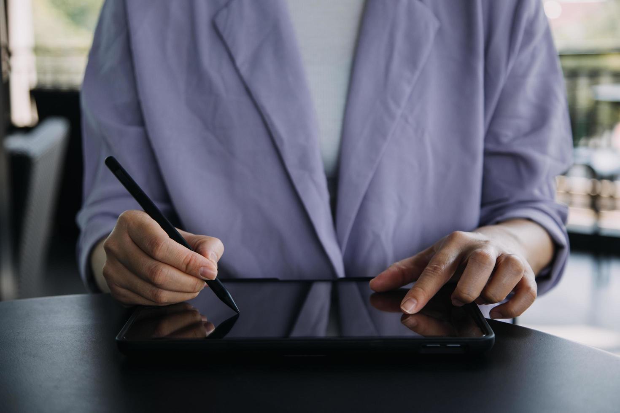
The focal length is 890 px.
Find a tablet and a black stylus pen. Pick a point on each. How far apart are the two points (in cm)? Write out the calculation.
Tablet: at (305, 322), depth: about 58.7 cm
Black stylus pen: at (163, 223), depth: about 63.9 cm
Gap across the image: about 12.0 cm
Depth gap = 63.9 - 58.7 = 5.2 cm
Total distance = sqrt(gap across the image^2 + depth gap^2) = sqrt(12.0^2 + 5.2^2) = 13.1 cm
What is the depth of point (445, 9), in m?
0.806
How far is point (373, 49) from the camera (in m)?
0.802
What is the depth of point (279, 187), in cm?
79.8
